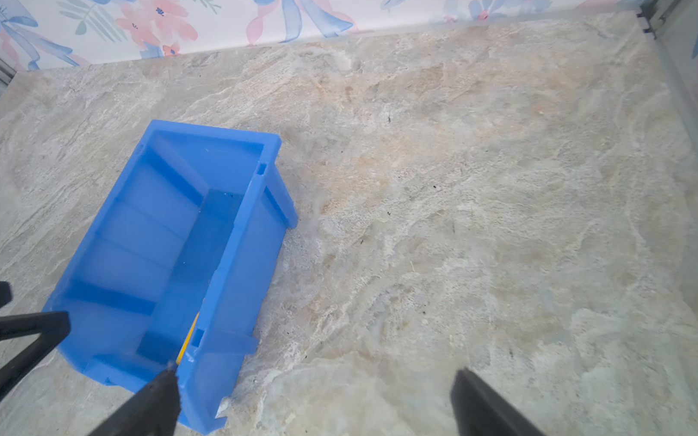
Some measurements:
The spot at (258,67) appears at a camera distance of 46.6 cm.
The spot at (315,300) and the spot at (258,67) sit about 37.0 cm from each other.
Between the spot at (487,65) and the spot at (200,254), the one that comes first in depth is the spot at (200,254).
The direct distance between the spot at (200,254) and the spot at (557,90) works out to 47.6 cm.
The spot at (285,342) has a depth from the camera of 29.5 cm.
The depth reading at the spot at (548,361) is 27.2 cm.
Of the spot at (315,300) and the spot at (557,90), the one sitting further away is the spot at (557,90).
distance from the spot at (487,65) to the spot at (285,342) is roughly 41.7 cm
